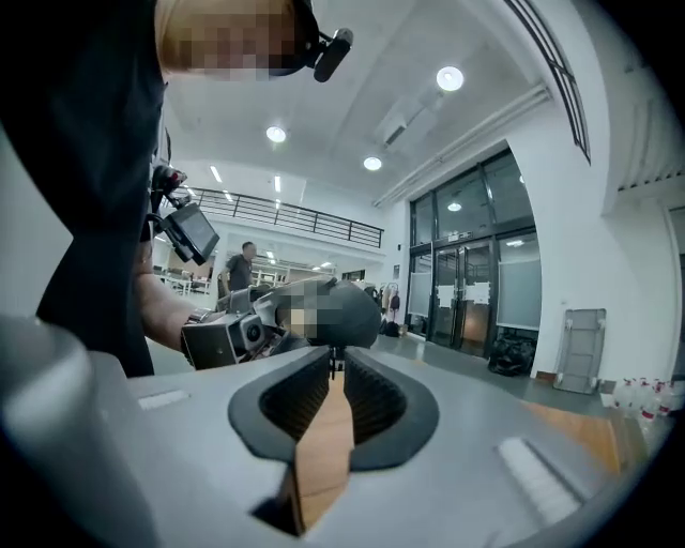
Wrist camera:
Distance from pixel (419,239) to pixel (355,228)?
1) 2.03 m
2) 3.87 m
Answer: 1) 2.03 m
What distance is pixel (225,141) from the camera at?
1) 1.02 m
2) 0.54 m
3) 1.94 m
4) 3.66 m
Answer: 4) 3.66 m
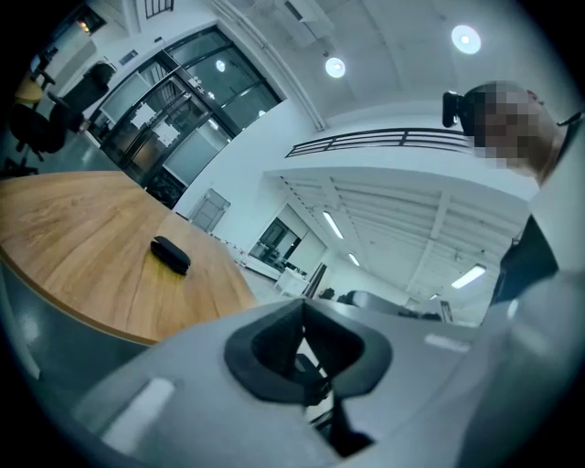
Distance from pixel (249,221) to pixel (241,224)?
1) 0.21 m
2) 0.34 m
Answer: 1) 0.21 m
What distance is pixel (421,217) from the camera at?
1) 0.87 m
2) 1.58 m
Answer: 2) 1.58 m
